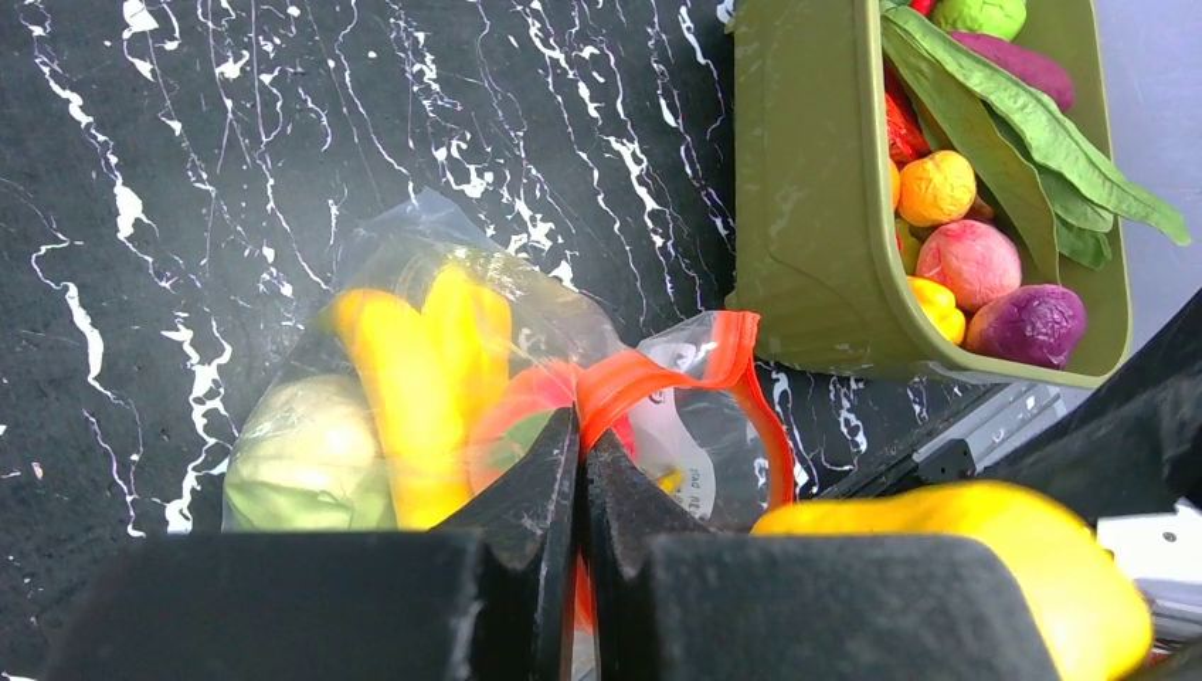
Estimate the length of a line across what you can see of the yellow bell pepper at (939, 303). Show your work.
True span ≈ 5.2 cm
Edges: (925, 280), (961, 341)
Apparent span = √((961 − 925)² + (341 − 280)²) = 71 px
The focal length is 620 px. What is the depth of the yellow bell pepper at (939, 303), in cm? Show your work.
Distance from the camera = focal length × true span ÷ apparent span = 620 × 5.2 ÷ 71 = 45.4 cm
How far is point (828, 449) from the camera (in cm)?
52.2
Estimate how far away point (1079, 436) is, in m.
0.161
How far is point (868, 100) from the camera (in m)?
0.353
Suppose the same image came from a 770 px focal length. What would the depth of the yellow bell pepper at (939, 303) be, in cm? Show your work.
Distance from the camera = focal length × true span ÷ apparent span = 770 × 5.2 ÷ 71 = 56.4 cm
